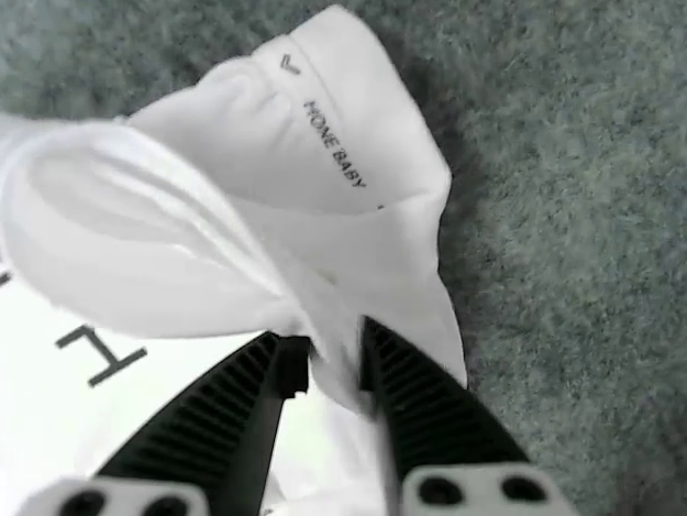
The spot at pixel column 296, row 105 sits 14.8 centimetres from the camera.
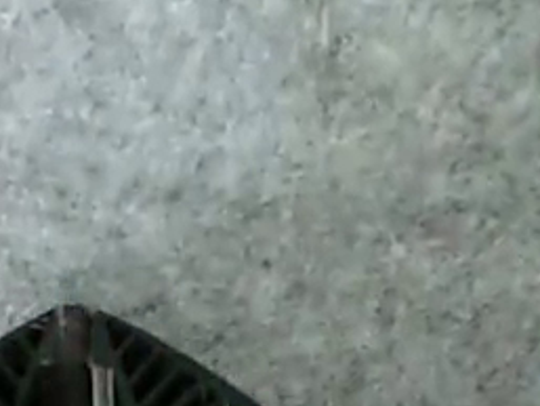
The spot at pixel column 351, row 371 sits 12.2 centimetres from the camera.
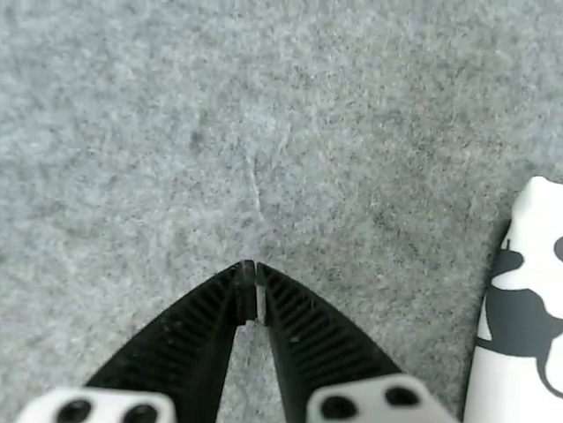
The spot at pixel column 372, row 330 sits 15.0 centimetres from the camera.
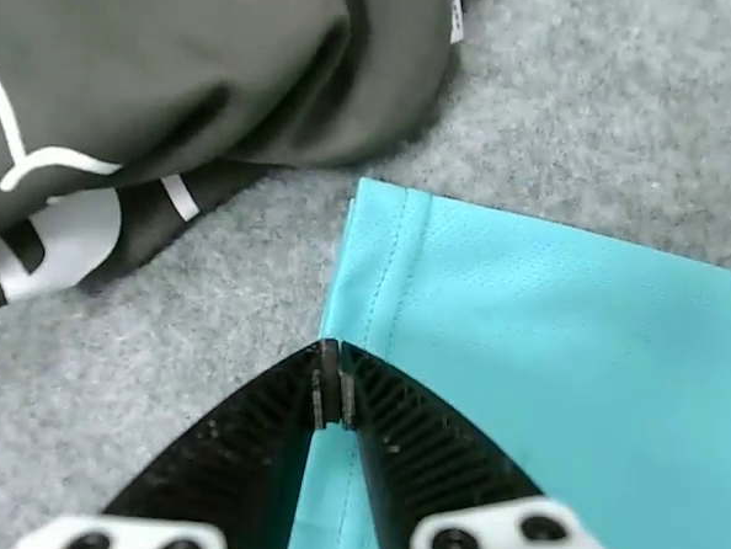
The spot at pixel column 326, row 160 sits 13.4 centimetres from the camera.
